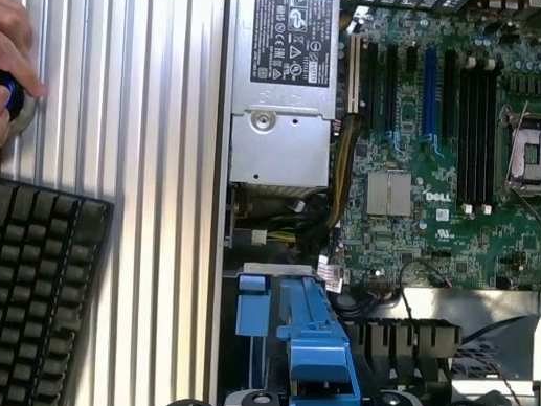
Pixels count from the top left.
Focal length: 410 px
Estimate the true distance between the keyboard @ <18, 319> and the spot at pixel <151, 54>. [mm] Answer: 282 mm
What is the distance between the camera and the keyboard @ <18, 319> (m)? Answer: 0.372 m
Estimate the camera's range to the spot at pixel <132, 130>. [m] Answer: 0.423 m
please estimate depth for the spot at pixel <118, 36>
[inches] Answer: 16.7 in
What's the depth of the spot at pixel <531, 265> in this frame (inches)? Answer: 16.2 in
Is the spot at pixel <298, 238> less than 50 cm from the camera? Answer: Yes
